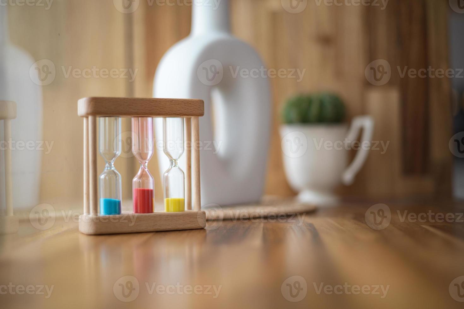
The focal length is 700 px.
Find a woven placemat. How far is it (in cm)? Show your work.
Pixel: (258, 209)
Opposite edges: (201, 209), (314, 206)
Size in pixels = sqrt((314 - 201)^2 + (209 - 206)^2) = 113 px
Real size ≈ 9.8 cm
Distance from the camera = focal length * real size / size in pixels = 700 * 9.8 / 113 = 60.7 cm
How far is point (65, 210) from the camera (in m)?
0.58
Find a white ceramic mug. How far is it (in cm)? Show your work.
Pixel: (324, 156)
Opposite edges: (288, 181), (373, 122)
Size in pixels = sqrt((373 - 288)^2 + (181 - 122)^2) = 103 px
Real size ≈ 11.8 cm
Distance from the camera = focal length * real size / size in pixels = 700 * 11.8 / 103 = 80.2 cm
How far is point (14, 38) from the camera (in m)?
0.51
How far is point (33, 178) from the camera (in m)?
0.53
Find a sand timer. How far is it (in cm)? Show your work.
Pixel: (109, 170)
Opposite edges: (109, 116), (110, 214)
Size in pixels = sqrt((110 - 109)^2 + (214 - 116)^2) = 98 px
Real size ≈ 7.0 cm
Distance from the camera = focal length * real size / size in pixels = 700 * 7.0 / 98 = 50.0 cm
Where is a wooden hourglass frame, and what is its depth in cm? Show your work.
Pixel: (92, 176)
Opposite edges: (140, 231), (141, 98)
Size in pixels = sqrt((141 - 140)^2 + (231 - 98)^2) = 133 px
Real size ≈ 9.5 cm
Distance from the camera = focal length * real size / size in pixels = 700 * 9.5 / 133 = 50.0 cm
